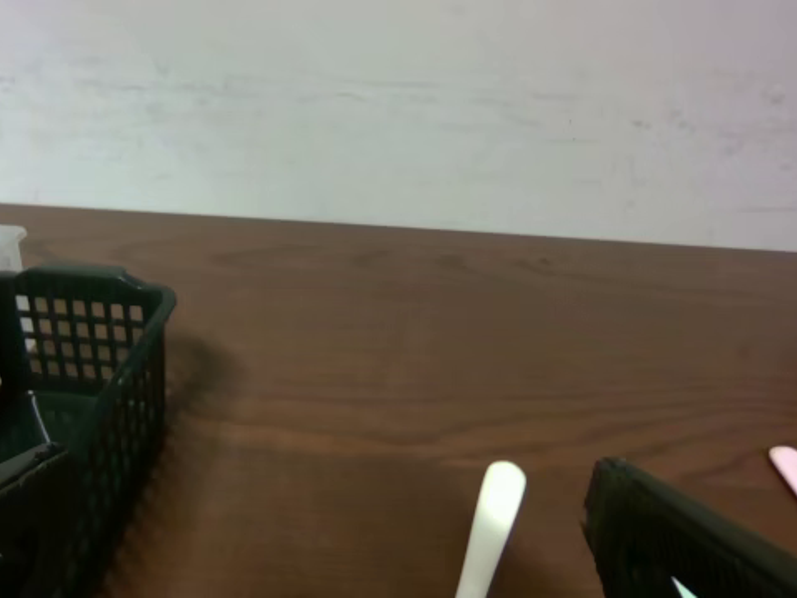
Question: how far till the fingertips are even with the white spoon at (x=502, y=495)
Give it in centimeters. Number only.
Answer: 15.7

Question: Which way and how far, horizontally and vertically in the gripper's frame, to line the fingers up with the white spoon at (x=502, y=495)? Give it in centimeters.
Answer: right by 9.7, then down by 15.6

